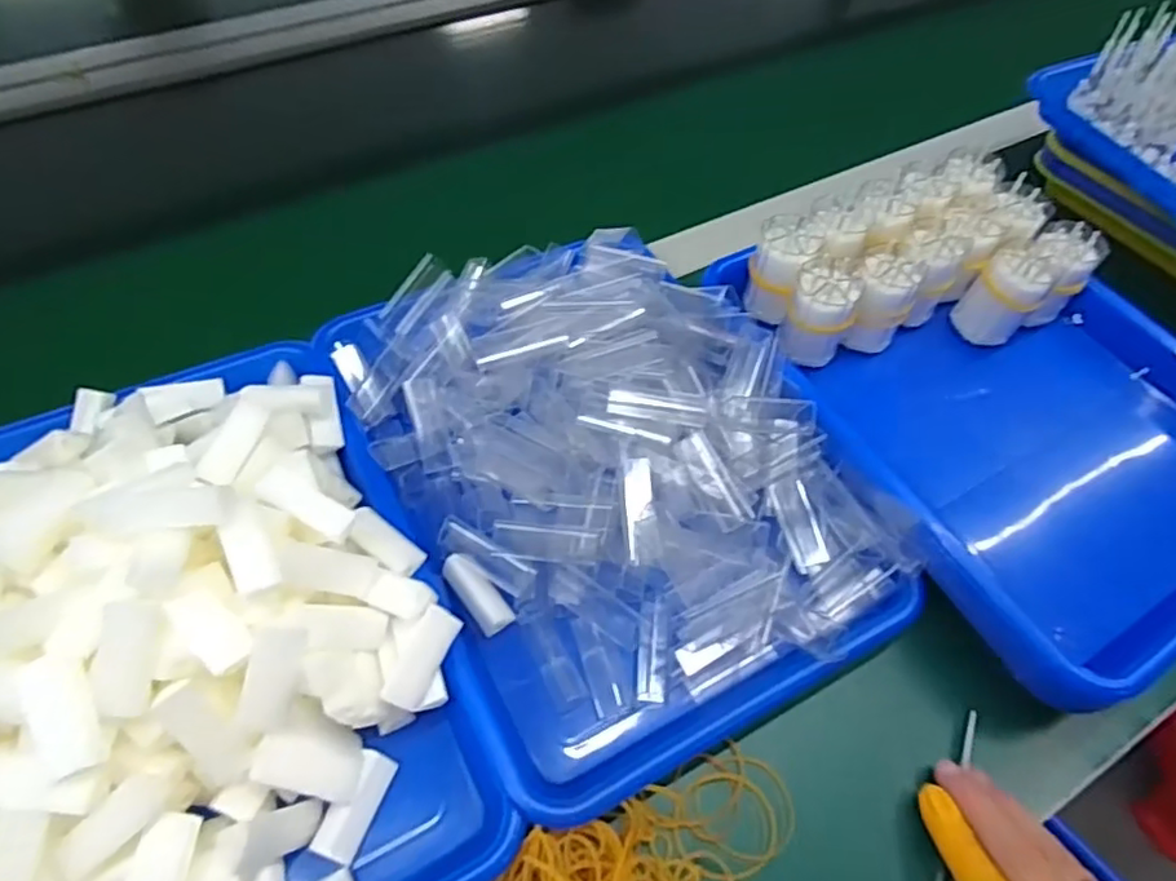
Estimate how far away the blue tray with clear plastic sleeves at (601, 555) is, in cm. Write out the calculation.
Edge pixels: (425, 256), (709, 747)
True size ≈ 32.7 cm
Size in the image = √((709 − 425)² + (747 − 256)²) = 567 px
Focal length ≈ 730 px
Distance = focal length × true size ÷ size in the image = 730 × 32.7 ÷ 567 = 42.1 cm
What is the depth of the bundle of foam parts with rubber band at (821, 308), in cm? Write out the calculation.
Edge pixels: (835, 268), (802, 366)
True size ≈ 6.4 cm
Size in the image = √((835 − 802)² + (366 − 268)²) = 103 px
Distance = focal length × true size ÷ size in the image = 730 × 6.4 ÷ 103 = 45.4 cm
